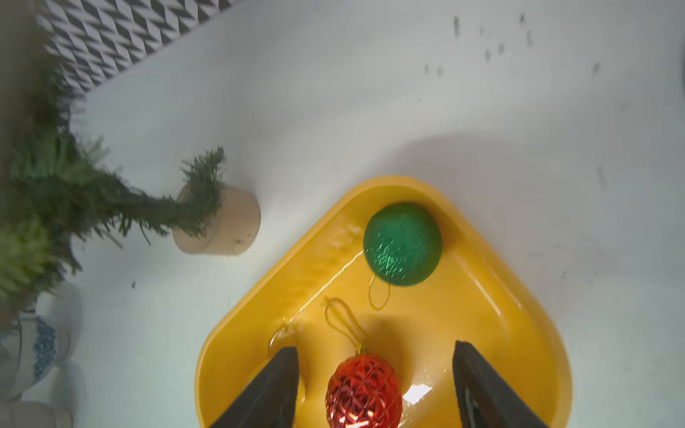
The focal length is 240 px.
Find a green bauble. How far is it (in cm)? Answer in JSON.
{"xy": [403, 239], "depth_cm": 15.7}
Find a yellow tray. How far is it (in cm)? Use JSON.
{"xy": [472, 304], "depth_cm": 18.2}
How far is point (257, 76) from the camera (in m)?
0.32
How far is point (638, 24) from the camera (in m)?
0.18
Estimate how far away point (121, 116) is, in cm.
43.4
